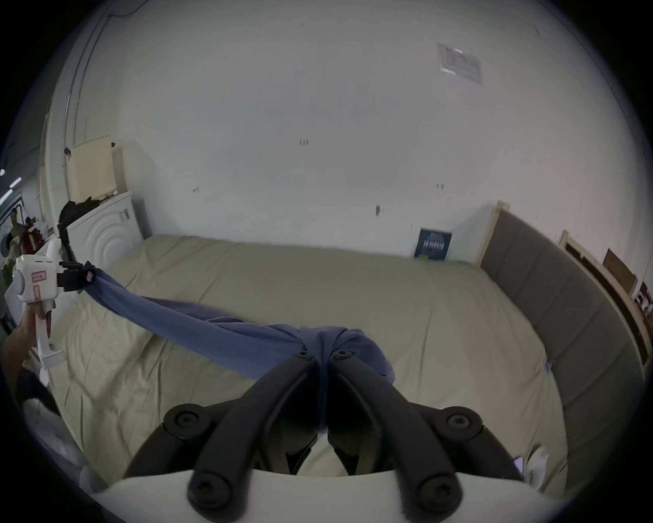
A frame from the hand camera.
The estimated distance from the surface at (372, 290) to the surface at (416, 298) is 149 millimetres.
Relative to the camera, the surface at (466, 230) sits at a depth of 791 millimetres.
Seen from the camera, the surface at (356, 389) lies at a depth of 66 millimetres.
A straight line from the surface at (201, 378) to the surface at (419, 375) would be 491 millimetres long.
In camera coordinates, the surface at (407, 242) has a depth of 876 millimetres.
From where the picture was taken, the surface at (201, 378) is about 321 millimetres away.
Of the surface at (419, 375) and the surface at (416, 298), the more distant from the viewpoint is the surface at (416, 298).
